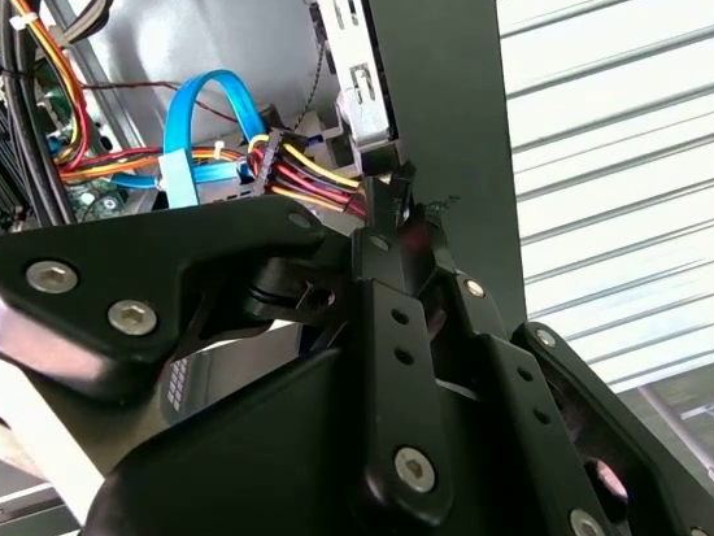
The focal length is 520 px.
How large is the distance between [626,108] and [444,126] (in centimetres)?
26.4

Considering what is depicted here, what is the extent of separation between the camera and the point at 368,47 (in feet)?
0.480

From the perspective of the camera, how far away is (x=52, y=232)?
76mm

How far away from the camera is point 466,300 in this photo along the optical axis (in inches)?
4.58

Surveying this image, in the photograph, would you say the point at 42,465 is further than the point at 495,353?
No

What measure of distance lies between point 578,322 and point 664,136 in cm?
17.2

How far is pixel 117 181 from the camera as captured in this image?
10.16 inches

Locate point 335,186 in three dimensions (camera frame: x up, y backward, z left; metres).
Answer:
(0.027, -0.166, 0.007)

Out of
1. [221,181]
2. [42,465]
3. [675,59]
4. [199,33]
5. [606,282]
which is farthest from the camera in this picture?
[606,282]

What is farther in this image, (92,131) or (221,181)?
(92,131)

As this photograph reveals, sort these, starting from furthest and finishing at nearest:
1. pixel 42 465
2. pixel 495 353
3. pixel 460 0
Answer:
pixel 460 0, pixel 495 353, pixel 42 465

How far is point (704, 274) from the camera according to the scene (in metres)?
0.451

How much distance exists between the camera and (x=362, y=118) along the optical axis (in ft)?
0.520

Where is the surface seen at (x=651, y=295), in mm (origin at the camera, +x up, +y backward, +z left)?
(-24, -456, -262)

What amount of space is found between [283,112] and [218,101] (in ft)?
0.130

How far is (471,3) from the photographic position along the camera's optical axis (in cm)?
14.2

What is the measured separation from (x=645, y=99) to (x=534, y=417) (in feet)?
1.155

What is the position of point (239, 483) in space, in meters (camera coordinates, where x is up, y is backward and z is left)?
(-0.026, -0.061, 0.014)

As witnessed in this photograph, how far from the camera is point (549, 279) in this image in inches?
16.92

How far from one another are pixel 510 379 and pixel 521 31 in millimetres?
290

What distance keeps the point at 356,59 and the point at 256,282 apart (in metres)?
0.079

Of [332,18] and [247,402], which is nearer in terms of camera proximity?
[247,402]

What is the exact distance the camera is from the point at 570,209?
0.395m
